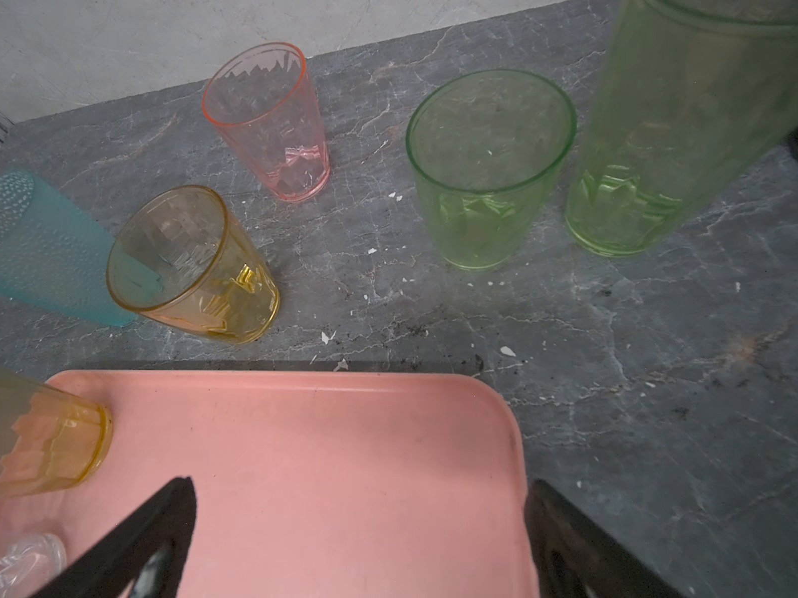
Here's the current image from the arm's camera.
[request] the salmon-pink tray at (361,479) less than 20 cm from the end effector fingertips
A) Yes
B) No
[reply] A
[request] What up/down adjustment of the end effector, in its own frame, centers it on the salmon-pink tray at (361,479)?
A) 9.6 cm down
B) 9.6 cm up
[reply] A
